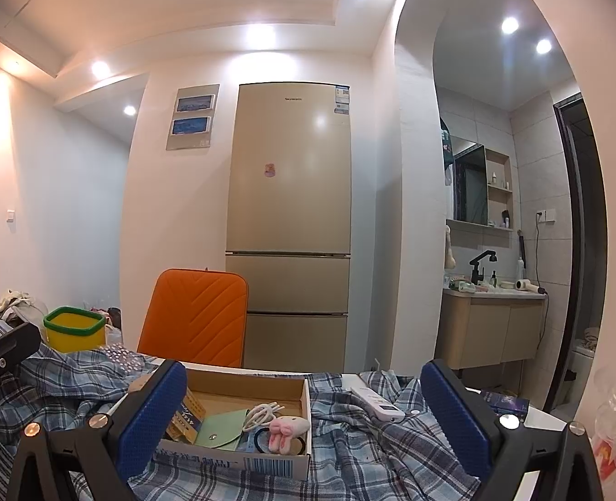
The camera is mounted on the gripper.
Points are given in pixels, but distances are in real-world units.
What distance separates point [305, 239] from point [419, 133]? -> 800 mm
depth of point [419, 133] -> 1249 mm
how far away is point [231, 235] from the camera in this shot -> 1131 mm
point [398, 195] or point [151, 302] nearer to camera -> Point [151, 302]
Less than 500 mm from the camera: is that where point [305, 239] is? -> No
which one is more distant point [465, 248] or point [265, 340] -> Point [465, 248]
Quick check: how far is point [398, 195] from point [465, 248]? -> 765 mm
